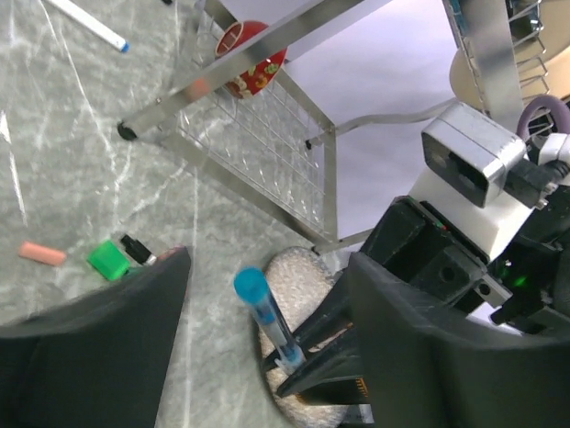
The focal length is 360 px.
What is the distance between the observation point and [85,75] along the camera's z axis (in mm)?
375

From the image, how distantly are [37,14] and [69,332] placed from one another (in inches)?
16.29

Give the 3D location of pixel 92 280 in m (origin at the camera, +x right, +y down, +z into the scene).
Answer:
(-0.172, 0.059, 0.317)

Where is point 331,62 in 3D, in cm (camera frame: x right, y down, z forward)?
(10.9, -35.1, 83.4)

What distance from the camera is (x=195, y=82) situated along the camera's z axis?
1.116ft

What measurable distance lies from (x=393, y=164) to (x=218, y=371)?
55.4 cm

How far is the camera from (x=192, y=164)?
0.47m

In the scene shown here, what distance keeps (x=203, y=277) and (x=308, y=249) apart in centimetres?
28.2

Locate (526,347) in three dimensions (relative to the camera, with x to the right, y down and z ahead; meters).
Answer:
(0.029, 0.016, 0.042)

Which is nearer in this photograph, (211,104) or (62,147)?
(62,147)

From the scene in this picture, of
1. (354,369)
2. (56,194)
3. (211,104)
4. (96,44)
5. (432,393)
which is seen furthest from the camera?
(211,104)

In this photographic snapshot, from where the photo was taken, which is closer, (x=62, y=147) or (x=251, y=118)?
(x=62, y=147)

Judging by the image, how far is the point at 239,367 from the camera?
0.43 meters

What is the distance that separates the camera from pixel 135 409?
9.4 centimetres

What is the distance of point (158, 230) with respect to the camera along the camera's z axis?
15.56 inches

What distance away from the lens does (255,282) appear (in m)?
0.11

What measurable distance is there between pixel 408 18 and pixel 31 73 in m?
0.70

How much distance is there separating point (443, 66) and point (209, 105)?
478 mm

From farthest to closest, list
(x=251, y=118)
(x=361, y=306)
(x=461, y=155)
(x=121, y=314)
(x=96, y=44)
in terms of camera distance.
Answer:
(x=251, y=118) > (x=96, y=44) > (x=461, y=155) > (x=361, y=306) > (x=121, y=314)

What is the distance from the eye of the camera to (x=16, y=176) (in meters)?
0.29

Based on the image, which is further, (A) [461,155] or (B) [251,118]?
(B) [251,118]

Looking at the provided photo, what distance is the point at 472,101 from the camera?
18.20 inches

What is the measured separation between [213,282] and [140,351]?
351 mm
